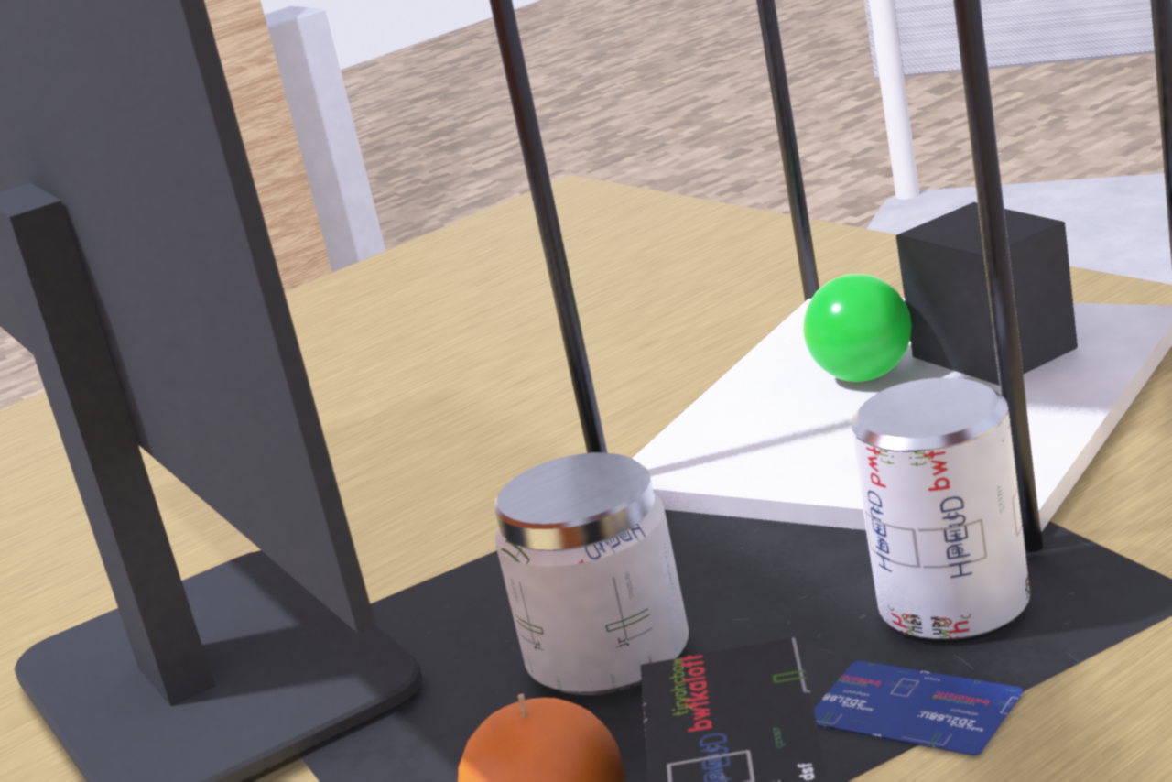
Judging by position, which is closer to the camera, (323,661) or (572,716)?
(572,716)

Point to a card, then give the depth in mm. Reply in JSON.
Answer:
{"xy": [916, 707], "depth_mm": 856}

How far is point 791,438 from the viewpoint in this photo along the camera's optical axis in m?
1.11

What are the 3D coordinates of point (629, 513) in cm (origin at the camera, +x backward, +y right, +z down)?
(-89.1, 2.1, 5.8)

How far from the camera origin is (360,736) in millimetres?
928

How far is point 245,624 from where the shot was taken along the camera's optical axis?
40.89 inches

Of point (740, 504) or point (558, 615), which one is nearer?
point (558, 615)

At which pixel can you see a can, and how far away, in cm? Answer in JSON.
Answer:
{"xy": [941, 508], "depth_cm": 86.8}

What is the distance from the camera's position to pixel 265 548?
788 millimetres

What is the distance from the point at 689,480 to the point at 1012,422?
219mm

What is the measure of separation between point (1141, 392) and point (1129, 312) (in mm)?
93

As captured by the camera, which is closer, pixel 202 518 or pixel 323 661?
pixel 323 661

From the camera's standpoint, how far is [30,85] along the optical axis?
85.3 centimetres

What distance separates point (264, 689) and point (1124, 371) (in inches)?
20.92

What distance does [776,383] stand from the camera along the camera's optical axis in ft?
3.91

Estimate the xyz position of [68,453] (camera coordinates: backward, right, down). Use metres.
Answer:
(-0.962, -0.266, 0.032)

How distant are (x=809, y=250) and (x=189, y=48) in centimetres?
73.3

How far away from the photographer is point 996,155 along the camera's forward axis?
884mm

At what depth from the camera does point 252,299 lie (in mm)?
673
